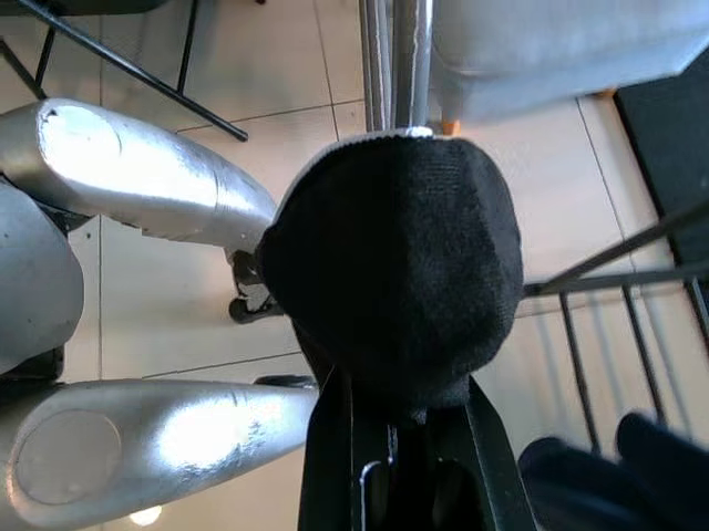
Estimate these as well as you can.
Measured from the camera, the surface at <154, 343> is 87.8 cm away.
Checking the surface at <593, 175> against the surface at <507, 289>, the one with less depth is the surface at <507, 289>.
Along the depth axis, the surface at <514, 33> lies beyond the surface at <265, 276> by 56.3 cm.
